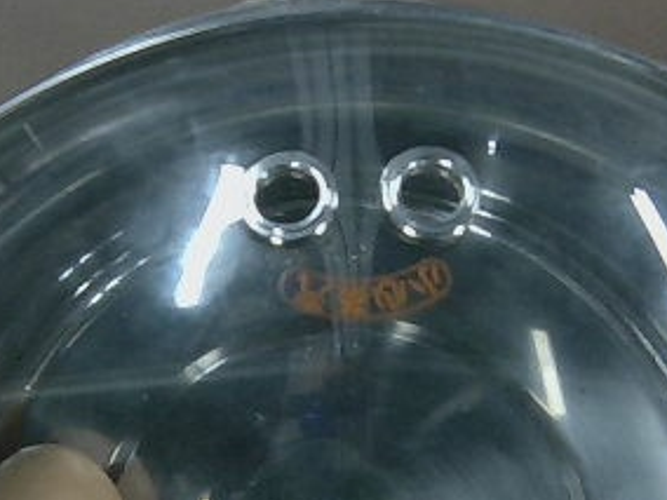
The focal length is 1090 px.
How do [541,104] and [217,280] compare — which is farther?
[217,280]

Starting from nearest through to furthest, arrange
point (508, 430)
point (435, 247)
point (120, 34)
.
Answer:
1. point (435, 247)
2. point (508, 430)
3. point (120, 34)

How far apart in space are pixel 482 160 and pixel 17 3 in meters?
0.167

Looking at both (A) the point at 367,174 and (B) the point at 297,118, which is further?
(A) the point at 367,174

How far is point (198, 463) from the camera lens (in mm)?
281

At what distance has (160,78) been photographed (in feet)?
0.647

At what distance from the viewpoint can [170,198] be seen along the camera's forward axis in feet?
0.742

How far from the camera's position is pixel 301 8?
0.202 metres

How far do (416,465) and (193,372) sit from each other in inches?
2.51

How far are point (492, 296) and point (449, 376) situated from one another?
26 mm

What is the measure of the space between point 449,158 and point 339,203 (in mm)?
28

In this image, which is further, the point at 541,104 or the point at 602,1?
the point at 602,1

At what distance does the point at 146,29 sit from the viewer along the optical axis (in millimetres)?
328

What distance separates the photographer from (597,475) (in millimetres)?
269

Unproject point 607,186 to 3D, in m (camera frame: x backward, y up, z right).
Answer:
(-0.226, 0.013, 0.056)

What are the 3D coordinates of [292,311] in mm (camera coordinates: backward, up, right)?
(-272, -15, -10)

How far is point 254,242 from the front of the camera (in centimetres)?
25.4

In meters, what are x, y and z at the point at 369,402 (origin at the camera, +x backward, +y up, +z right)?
(-0.282, -0.040, 0.010)

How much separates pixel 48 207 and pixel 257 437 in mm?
105

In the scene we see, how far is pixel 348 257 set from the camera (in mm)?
260

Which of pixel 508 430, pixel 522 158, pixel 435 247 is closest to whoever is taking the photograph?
pixel 522 158

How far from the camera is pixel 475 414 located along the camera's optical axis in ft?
0.915

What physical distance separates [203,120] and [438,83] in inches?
1.81
